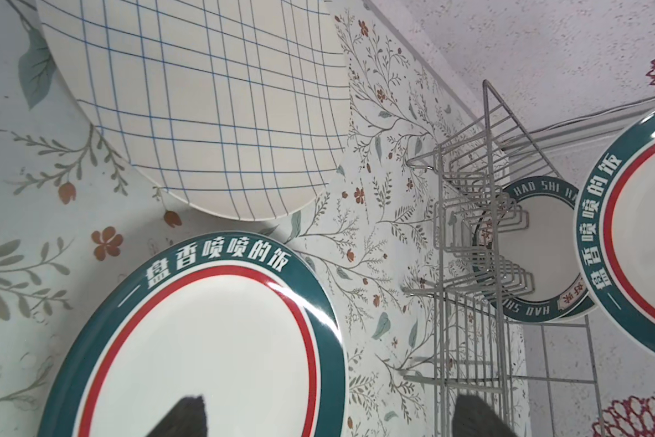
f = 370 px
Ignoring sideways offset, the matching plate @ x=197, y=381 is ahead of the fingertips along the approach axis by 3.6 inches.
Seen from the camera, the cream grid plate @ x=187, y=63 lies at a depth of 9.8 inches.
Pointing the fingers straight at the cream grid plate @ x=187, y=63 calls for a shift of 3.9 inches to the left and 2.1 inches up.
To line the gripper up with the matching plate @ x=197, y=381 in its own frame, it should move 3.3 inches to the left and 4.0 inches down.
